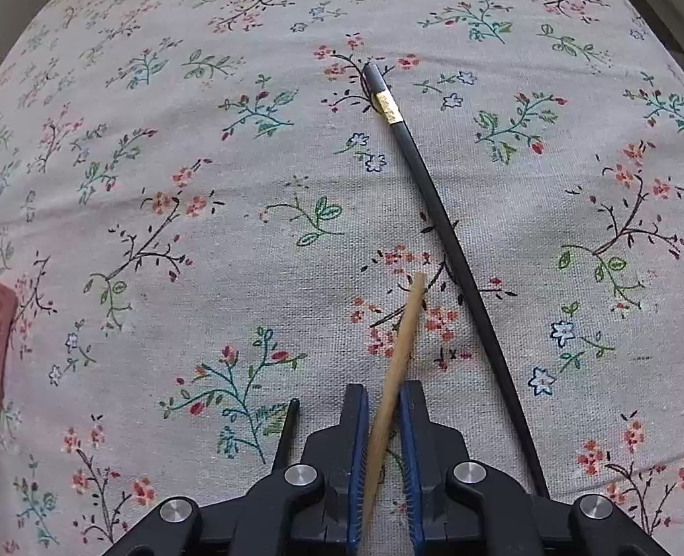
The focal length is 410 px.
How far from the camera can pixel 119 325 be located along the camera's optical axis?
0.502ft

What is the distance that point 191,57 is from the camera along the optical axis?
207mm

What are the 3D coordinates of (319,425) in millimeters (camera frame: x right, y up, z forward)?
(-8, -47, 125)

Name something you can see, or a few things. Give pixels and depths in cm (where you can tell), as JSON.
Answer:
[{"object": "floral cloth", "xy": [251, 158], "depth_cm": 17.0}, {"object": "gold band", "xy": [388, 107]}, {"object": "wooden chopstick", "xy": [407, 330], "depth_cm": 13.0}]

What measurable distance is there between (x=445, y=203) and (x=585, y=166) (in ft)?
0.205

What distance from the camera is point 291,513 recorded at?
69mm

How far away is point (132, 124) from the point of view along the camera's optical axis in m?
0.195

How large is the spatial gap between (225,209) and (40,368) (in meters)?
0.121

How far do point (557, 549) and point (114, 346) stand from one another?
0.546 feet

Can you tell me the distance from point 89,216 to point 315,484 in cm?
17.7

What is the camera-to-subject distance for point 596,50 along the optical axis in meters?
0.165

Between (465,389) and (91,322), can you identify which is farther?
(91,322)

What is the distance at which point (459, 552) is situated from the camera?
0.207 ft

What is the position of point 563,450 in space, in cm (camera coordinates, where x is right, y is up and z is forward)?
(6.9, -5.5, 10.8)

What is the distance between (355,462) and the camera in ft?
0.282

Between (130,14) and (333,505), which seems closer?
(333,505)

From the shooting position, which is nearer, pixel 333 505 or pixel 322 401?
pixel 333 505

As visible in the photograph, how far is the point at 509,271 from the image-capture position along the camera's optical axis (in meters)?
0.132
